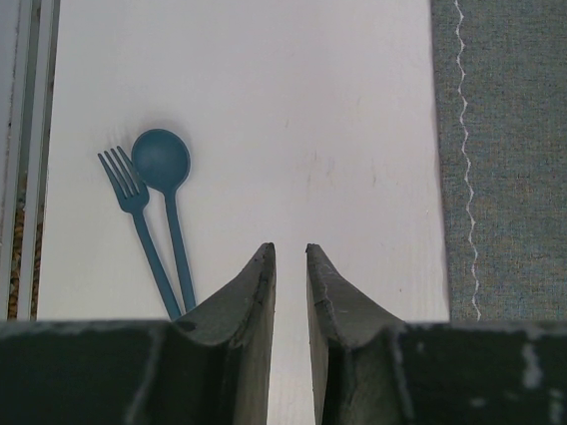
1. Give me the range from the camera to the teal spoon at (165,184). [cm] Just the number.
28.5
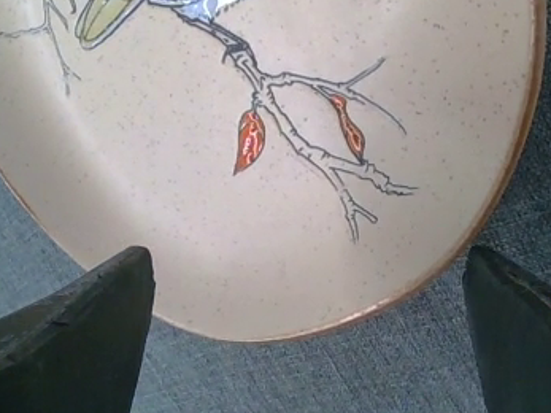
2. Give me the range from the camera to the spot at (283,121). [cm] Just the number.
16.8
